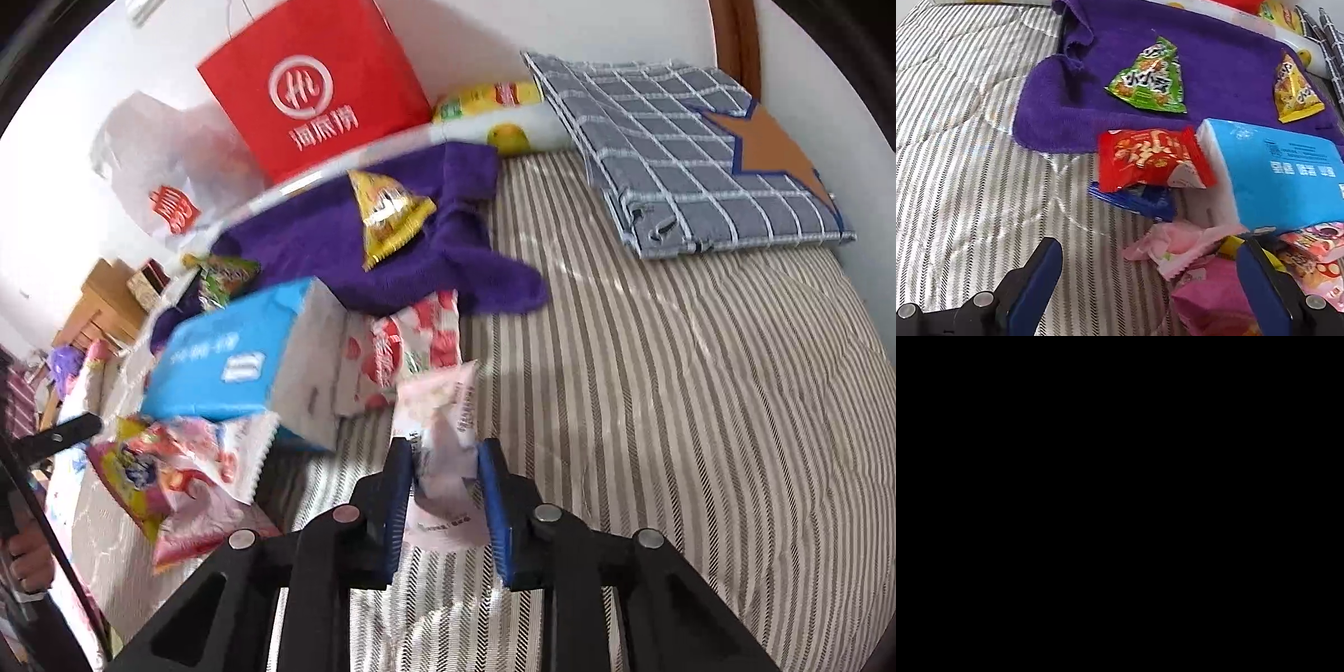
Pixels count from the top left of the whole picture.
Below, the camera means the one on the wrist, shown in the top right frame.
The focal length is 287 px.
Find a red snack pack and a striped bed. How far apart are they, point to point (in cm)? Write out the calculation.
Red snack pack: at (1153, 158), depth ≈ 17.2 cm
Striped bed: at (911, 177), depth ≈ 15.7 cm
Difference in the image plane ≈ 17.9 cm
Depth difference = 17.2 − 15.7 = 1.5 cm
Distance = √(difference in the image plane² + depth difference²) = √(17.9² + 1.5²) = 18.0 cm
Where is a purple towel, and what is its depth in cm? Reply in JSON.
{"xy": [1218, 56], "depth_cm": 34.9}
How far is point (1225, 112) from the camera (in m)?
0.29
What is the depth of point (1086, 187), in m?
0.20
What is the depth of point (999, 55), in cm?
24.4
